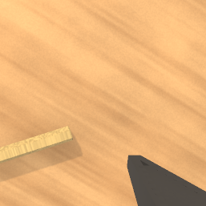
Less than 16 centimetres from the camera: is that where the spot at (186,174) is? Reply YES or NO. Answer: NO.
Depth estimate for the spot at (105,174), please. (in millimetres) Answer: The z-distance from the camera to the spot at (105,174) is 192 millimetres.
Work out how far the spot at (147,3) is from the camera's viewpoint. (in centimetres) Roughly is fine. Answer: From where the picture was taken, the spot at (147,3) is about 19 centimetres away.
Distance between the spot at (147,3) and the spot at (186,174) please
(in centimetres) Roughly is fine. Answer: The segment joining the spot at (147,3) and the spot at (186,174) has a length of 9 centimetres.
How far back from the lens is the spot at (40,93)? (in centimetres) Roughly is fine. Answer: The spot at (40,93) has a depth from the camera of 18 centimetres.
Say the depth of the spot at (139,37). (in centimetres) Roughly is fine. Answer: The spot at (139,37) has a depth from the camera of 19 centimetres.
